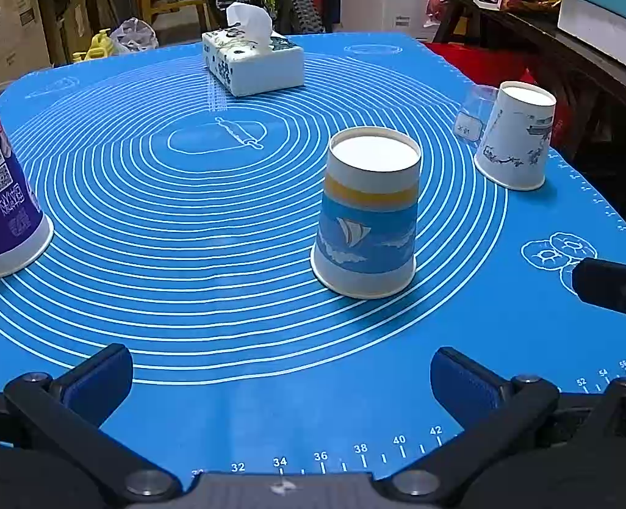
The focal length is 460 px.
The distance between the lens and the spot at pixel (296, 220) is 334 mm.
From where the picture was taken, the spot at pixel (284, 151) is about 407 mm away.
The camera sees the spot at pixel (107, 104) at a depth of 500 mm.
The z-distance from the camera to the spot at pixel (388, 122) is 456 mm.
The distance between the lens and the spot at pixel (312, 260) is 300 mm.
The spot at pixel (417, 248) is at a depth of 313 mm.
